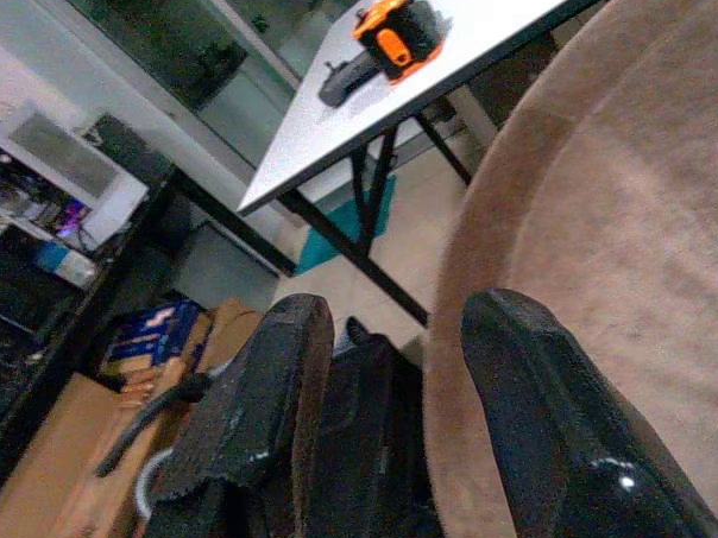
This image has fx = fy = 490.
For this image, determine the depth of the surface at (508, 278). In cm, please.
Estimated at 16.7 centimetres.
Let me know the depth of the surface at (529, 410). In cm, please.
Close to 7.1 centimetres.
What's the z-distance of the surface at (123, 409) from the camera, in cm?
The surface at (123, 409) sits about 118.9 centimetres away.
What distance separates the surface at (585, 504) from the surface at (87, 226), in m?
It comes to 1.549 metres.
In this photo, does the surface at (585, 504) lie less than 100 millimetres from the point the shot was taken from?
yes
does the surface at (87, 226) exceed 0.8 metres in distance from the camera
yes
